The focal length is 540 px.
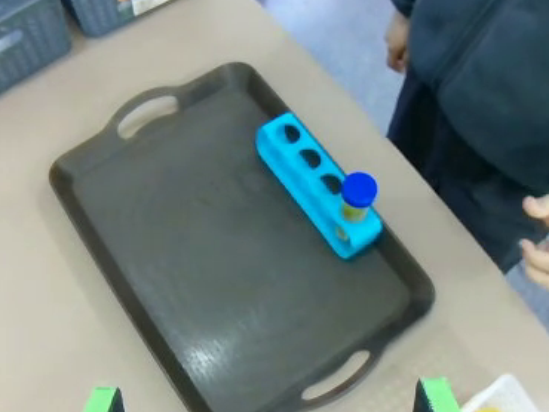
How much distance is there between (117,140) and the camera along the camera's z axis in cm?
63.5

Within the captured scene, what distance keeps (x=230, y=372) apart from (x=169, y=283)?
0.12 metres

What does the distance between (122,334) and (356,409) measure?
0.26m

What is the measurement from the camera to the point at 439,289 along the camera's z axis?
0.59m

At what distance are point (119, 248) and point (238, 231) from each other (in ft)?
0.44

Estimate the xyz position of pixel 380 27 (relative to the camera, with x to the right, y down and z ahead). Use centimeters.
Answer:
(39.9, -67.6, 193.8)

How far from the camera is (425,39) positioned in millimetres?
635

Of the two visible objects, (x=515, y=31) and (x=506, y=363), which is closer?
(x=515, y=31)

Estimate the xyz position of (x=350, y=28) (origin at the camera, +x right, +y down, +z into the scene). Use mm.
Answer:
(284, -661, 1925)

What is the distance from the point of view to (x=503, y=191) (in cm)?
67.0

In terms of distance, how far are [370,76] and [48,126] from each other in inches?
54.40

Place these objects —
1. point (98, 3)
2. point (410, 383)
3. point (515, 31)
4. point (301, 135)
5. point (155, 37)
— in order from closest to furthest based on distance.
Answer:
point (515, 31) → point (410, 383) → point (301, 135) → point (98, 3) → point (155, 37)

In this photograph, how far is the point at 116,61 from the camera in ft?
2.30

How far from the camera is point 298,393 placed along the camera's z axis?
0.53m

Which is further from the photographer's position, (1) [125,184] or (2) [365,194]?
(1) [125,184]

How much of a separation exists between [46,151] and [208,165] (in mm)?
211

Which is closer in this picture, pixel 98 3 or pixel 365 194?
pixel 365 194

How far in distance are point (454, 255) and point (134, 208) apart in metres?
0.38

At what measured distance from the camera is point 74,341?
54.5 cm

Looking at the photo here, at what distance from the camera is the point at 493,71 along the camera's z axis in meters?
0.54

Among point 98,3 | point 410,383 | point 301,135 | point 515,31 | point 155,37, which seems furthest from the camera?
point 155,37

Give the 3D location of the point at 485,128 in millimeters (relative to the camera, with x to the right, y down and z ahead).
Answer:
(251, -95, 605)

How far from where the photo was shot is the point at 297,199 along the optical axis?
604 mm
